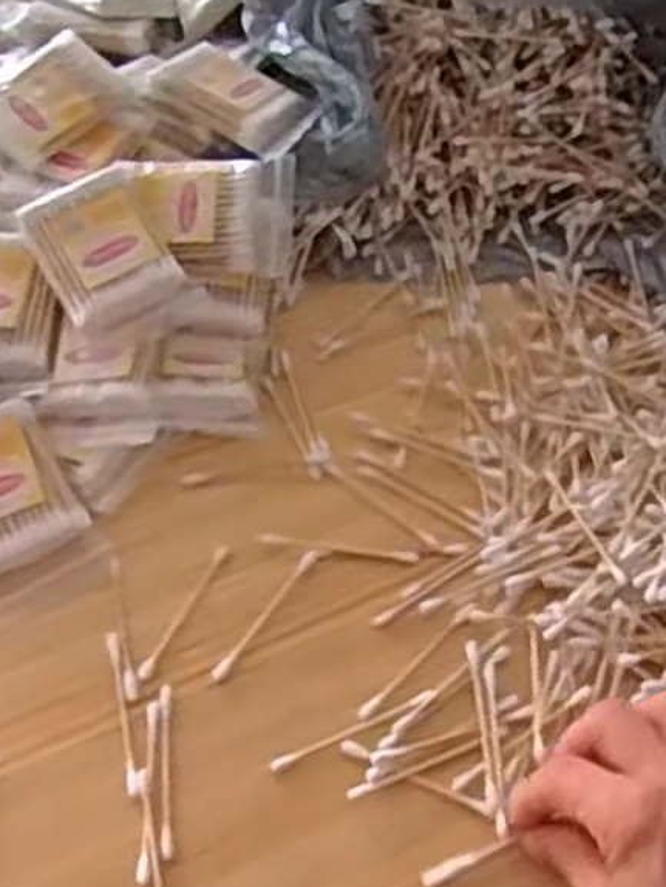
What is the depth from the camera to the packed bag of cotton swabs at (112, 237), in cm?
57.9
